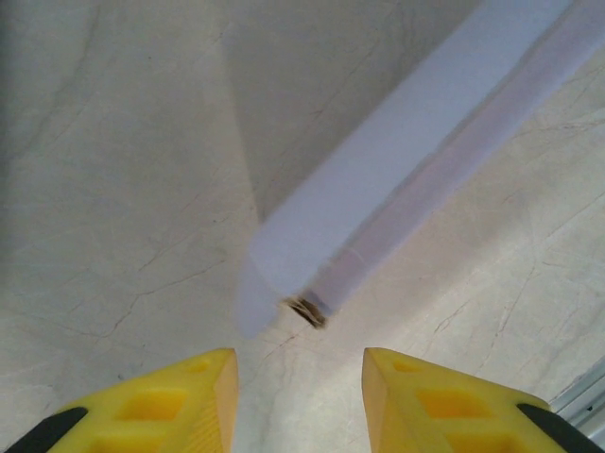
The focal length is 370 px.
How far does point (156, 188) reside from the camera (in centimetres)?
23.7

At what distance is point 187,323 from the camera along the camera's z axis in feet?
0.79

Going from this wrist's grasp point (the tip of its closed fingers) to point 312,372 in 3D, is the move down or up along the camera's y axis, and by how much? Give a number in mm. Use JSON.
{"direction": "down", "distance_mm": 61}

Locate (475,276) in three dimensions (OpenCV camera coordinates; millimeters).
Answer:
(120, 33, 248)

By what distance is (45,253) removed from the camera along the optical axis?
9.26 inches

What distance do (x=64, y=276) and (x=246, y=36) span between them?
0.19m

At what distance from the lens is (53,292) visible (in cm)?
23.6

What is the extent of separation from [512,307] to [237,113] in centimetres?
22.4

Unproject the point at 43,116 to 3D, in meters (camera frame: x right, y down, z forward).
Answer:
(-0.160, -0.070, 0.232)

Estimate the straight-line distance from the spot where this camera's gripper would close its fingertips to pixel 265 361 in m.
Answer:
0.16

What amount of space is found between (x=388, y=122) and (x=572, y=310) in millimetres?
181

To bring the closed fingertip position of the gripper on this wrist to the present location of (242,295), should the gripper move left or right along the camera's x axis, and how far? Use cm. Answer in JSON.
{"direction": "left", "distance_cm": 3.6}

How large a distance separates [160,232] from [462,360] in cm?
21.9

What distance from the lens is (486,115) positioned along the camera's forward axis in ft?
0.80

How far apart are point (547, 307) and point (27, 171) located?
35.4 centimetres

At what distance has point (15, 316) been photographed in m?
0.24

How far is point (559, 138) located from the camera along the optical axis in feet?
0.81

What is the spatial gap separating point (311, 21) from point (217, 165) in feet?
0.36

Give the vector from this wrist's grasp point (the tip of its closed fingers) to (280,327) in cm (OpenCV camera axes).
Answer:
(-1.2, 3.1, 15.1)

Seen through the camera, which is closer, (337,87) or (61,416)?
(61,416)

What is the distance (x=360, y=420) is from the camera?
248 mm

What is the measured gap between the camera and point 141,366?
241 mm

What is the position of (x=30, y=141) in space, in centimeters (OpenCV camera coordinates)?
(-16.8, -5.5, 23.2)
